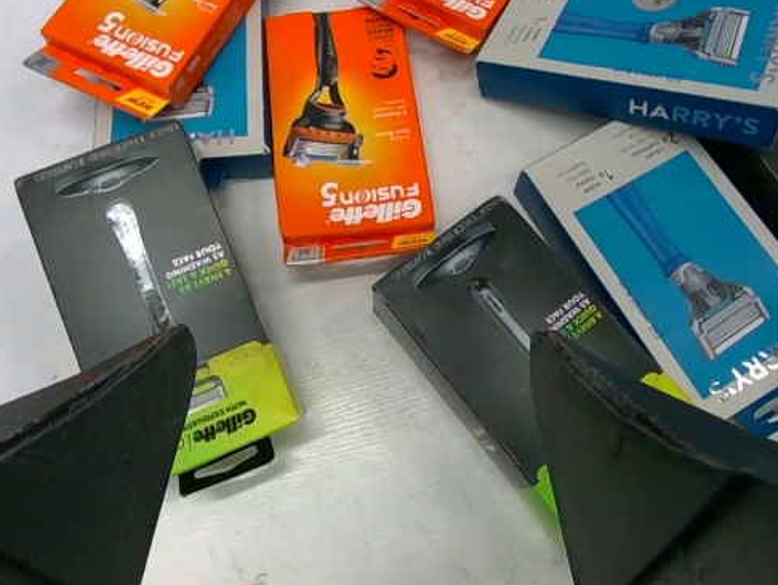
> In image pixels, stepping by dx = x of the blue-and-white pack at 693,52 minus x of the orange razor pack at 348,146 moves you which way, left or right?
Right.
> Which horizontal direction in the image must a gripper holding the blue-and-white pack at 693,52 go to deliver it to the orange razor pack at 348,146, left or right?
Left.
